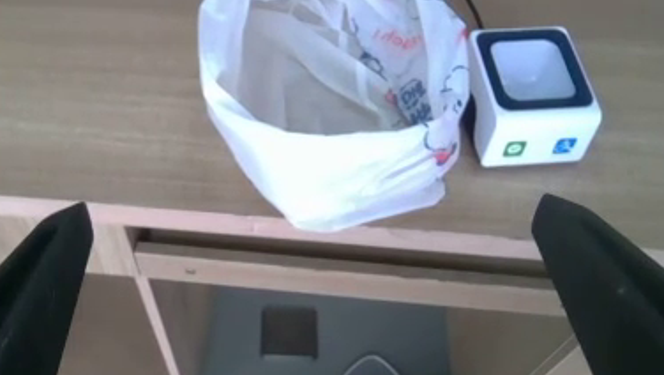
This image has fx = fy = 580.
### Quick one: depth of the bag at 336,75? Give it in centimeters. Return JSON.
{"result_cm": 59.5}

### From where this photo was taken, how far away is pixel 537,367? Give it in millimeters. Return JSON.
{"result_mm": 790}

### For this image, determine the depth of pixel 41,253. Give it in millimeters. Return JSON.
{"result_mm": 105}

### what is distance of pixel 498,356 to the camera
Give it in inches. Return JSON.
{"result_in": 36.4}

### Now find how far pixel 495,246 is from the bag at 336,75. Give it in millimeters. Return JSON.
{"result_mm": 221}

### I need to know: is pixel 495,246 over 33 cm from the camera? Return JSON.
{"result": true}

